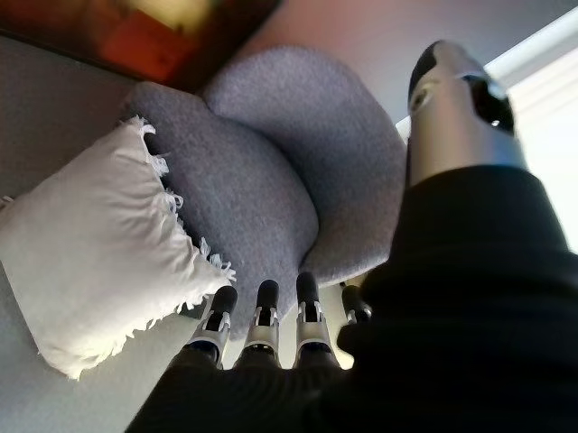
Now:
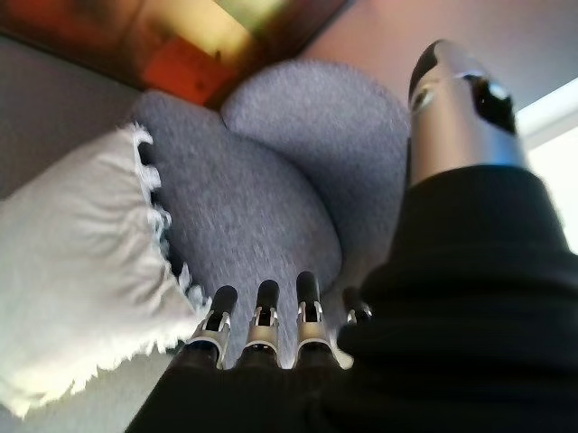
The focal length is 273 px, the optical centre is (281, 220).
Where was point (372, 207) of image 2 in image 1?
[340, 175]
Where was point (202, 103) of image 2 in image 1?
[167, 78]
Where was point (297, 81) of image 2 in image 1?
[272, 66]
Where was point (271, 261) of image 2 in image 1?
[268, 228]
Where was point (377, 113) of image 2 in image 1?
[341, 89]
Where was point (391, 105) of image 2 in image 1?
[352, 82]
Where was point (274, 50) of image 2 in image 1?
[235, 21]
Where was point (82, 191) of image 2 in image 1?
[110, 184]
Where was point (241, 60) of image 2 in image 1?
[203, 33]
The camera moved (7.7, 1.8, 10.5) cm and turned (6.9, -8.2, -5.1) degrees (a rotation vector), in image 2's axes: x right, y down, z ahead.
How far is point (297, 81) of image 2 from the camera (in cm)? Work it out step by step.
Same point in image 1: (272, 66)
Lens distortion: small
With the camera's turn undone = (272, 66) rotated by (-6.9, 8.2, 5.1) degrees = (322, 107)
Parallax in y = 107 - 81 = 26 px
Pixels from centre = 107 - 220 = -113 px
Depth = (focal length * move down - pixels from centre * move ahead) / parallax = (273 * 1.8 - (-113) * 10.5) / 26 = (491.4 - (-1186.5)) / 26 = 1677.9 / 26 = 64.5 cm
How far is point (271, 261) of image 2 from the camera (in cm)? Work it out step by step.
Same point in image 1: (268, 228)
Lens distortion: small
With the camera's turn undone = (268, 228) rotated by (-6.9, 8.2, 5.1) degrees = (305, 262)
Parallax in x = 305 - 271 = 34 px
Pixels from centre = 305 - 281 = 24 px
Depth = (focal length * move right - pixels from centre * move ahead) / parallax = (273 * 7.7 - 24 * 10.5) / 34 = (2102.1 - 252) / 34 = 1850.1 / 34 = 54.4 cm
